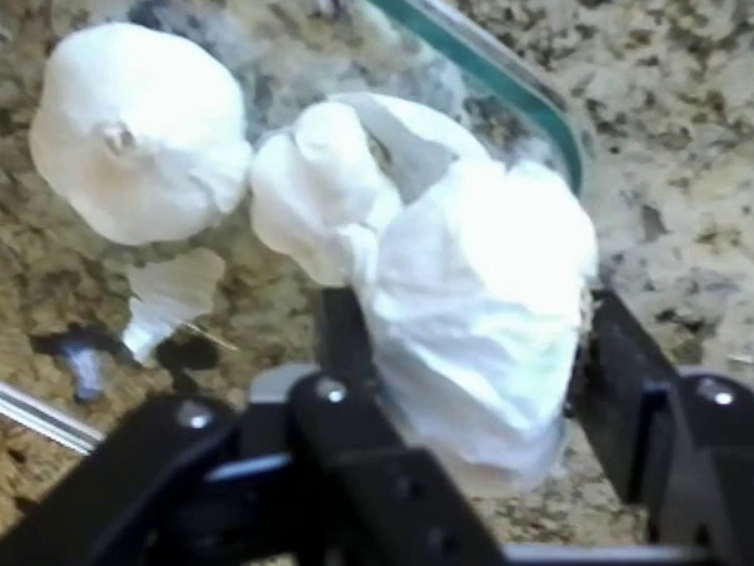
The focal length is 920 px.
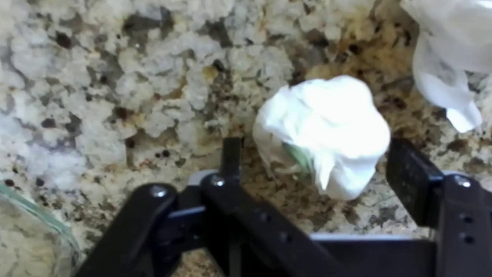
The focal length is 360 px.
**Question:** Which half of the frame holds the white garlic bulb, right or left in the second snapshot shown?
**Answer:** Right.

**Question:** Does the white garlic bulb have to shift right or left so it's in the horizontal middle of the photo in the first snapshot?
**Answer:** Right.

